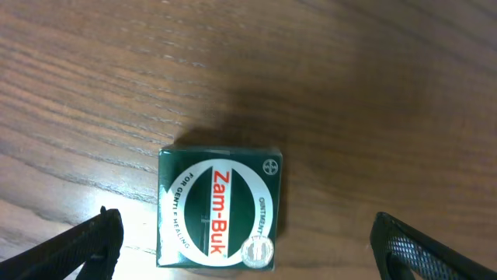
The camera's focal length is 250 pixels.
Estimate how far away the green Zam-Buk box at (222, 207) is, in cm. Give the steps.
True span: about 5.8 cm
Opposite edges: (158, 206), (277, 209)
Span in pixels = sqrt((277 - 158)^2 + (209 - 206)^2) = 119 px
Distance from the camera = focal length * true span / span in pixels = 250 * 5.8 / 119 = 12.2 cm
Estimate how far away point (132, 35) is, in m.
0.15
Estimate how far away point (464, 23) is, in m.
0.16
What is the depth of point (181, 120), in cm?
15.0
